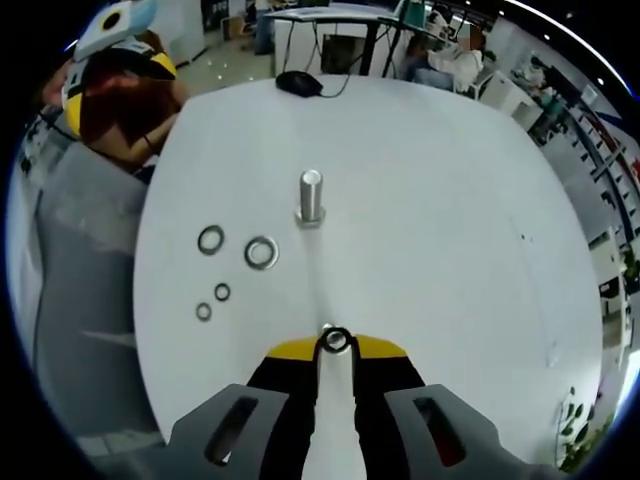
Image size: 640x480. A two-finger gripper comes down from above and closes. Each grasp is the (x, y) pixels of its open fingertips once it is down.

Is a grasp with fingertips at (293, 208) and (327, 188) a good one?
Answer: Yes

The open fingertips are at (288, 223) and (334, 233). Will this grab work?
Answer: No

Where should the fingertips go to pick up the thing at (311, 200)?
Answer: [[290, 196], [331, 204]]

